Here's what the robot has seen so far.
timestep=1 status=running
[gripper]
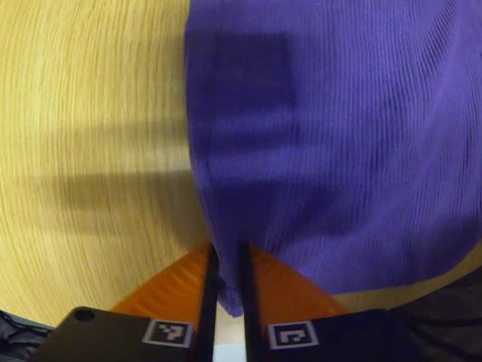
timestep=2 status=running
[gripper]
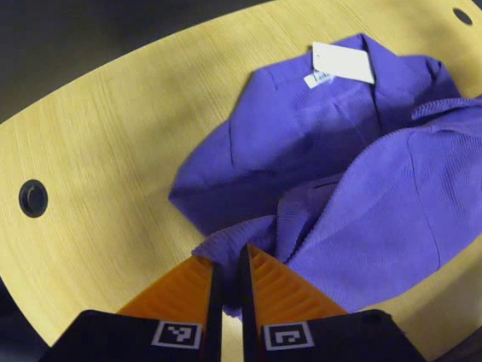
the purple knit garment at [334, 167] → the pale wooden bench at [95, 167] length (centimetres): 29
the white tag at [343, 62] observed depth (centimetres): 31
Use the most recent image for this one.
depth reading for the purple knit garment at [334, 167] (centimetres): 30
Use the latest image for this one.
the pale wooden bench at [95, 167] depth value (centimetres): 31
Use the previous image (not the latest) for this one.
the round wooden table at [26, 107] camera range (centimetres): 12
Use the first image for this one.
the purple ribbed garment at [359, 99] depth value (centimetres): 14
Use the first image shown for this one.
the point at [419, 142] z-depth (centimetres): 15
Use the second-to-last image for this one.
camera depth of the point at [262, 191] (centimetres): 14
